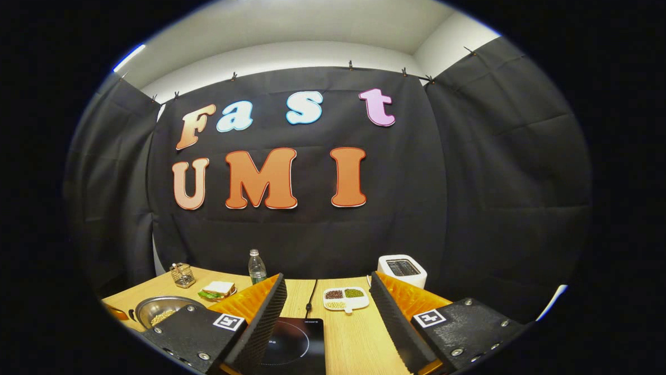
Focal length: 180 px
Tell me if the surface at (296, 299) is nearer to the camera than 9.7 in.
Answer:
no
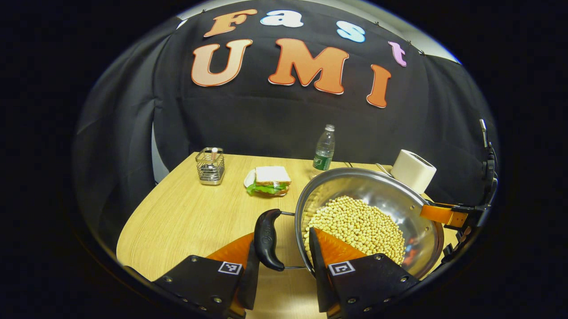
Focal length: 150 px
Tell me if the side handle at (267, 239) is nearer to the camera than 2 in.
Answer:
no
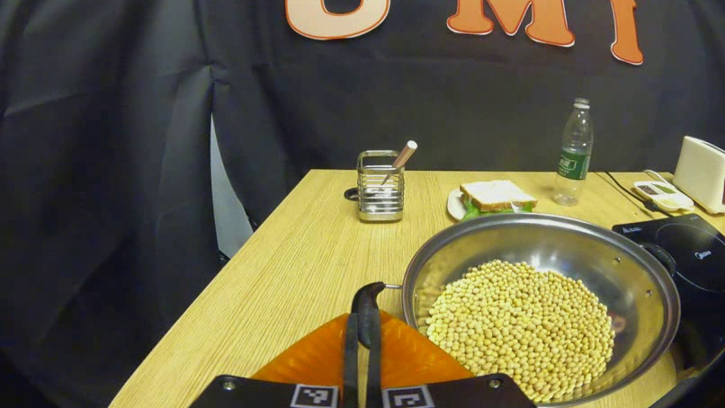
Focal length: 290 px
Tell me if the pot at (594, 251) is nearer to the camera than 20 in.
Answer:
yes
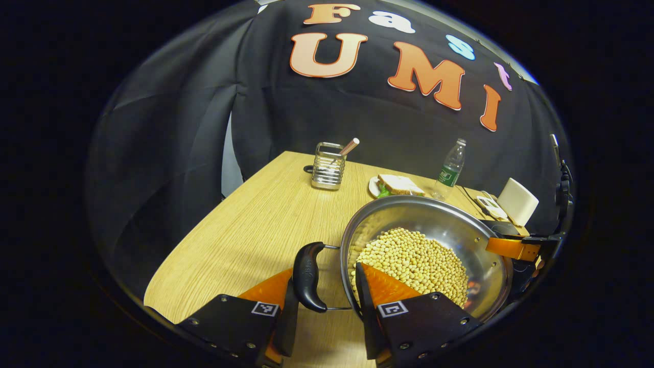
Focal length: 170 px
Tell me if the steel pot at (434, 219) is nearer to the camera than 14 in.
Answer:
yes
